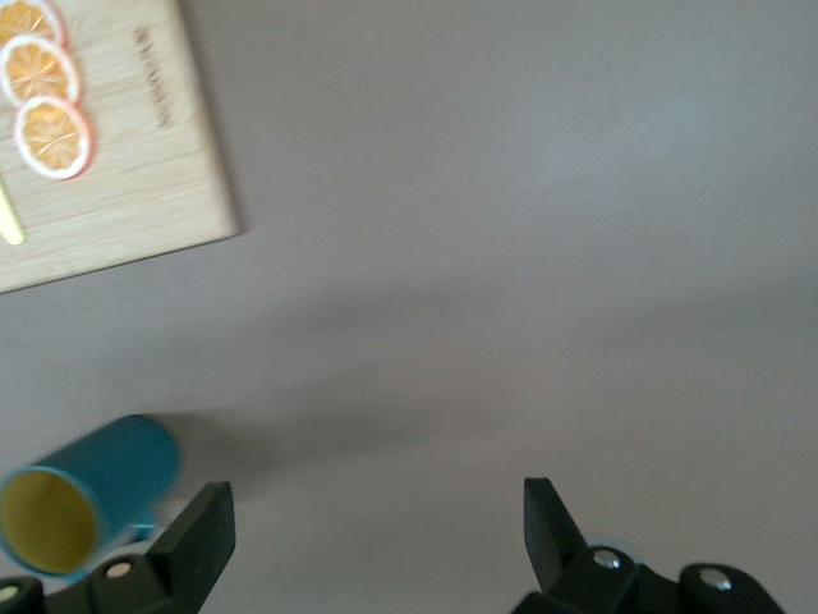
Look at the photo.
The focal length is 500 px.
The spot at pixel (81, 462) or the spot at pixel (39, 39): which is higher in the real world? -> The spot at pixel (81, 462)
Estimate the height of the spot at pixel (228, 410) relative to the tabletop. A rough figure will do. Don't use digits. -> Zero inches
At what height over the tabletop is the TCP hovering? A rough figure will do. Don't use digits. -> Nine inches
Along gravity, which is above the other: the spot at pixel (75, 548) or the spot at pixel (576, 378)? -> The spot at pixel (75, 548)
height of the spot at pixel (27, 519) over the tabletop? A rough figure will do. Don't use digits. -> Three inches
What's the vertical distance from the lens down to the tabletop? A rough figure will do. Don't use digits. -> Fifteen inches
